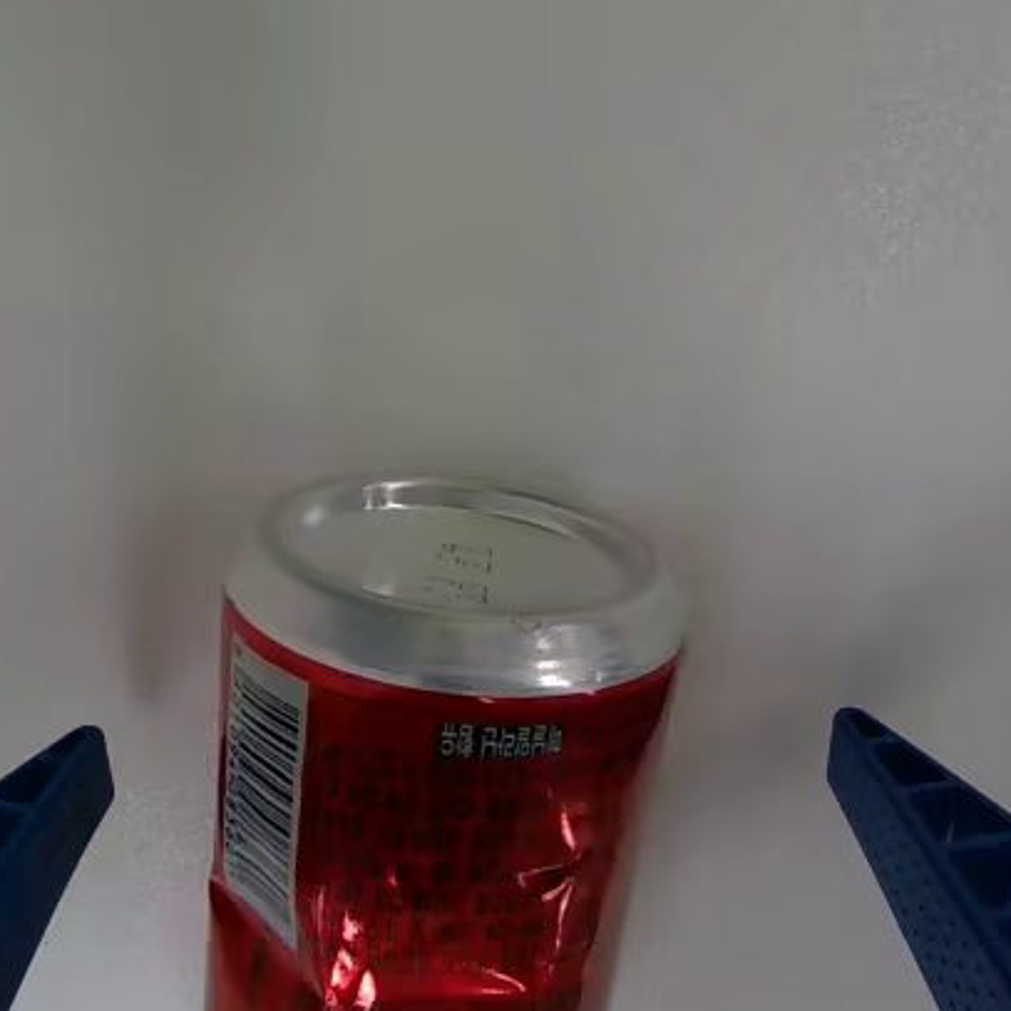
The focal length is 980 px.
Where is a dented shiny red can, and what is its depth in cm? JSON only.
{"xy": [418, 888], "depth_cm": 9.5}
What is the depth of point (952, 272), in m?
0.126
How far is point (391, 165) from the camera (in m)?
0.127
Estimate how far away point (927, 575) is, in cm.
13.7
